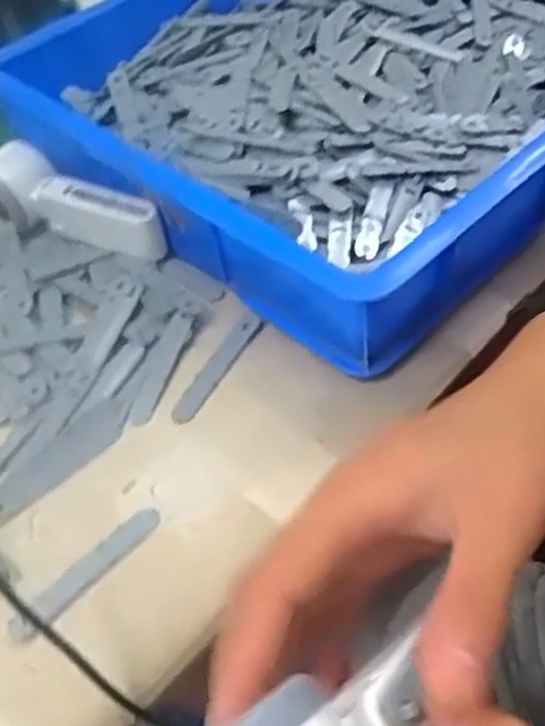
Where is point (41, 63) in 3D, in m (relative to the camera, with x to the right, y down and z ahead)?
(-0.183, -0.238, 0.660)

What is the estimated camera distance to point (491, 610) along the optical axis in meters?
0.23

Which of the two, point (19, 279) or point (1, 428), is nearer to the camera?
point (1, 428)

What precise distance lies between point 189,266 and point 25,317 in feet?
0.39

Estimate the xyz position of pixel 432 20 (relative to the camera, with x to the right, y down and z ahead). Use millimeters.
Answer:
(146, -309, 724)

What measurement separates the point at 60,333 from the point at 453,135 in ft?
1.05

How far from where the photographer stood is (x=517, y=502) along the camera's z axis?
0.844 ft

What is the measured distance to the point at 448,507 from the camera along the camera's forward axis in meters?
0.26

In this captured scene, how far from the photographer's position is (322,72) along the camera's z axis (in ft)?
2.13

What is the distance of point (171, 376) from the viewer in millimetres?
520

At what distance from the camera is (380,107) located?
2.042ft

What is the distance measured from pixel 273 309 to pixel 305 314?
30mm

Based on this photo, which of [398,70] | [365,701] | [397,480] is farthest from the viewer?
[398,70]

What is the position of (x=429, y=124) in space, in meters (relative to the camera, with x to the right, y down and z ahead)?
(0.120, -0.181, 0.606)

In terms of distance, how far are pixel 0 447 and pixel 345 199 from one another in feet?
0.92

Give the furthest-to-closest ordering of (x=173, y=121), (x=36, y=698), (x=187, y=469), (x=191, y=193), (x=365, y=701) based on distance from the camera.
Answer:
(x=173, y=121) → (x=191, y=193) → (x=187, y=469) → (x=36, y=698) → (x=365, y=701)

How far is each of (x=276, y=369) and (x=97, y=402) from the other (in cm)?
11.4

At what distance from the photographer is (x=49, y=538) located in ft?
1.48

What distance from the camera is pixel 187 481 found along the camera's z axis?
1.522 ft

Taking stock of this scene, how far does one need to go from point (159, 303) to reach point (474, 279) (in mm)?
213

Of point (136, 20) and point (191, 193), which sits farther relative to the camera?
point (136, 20)

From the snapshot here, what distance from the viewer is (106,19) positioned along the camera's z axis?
0.68m
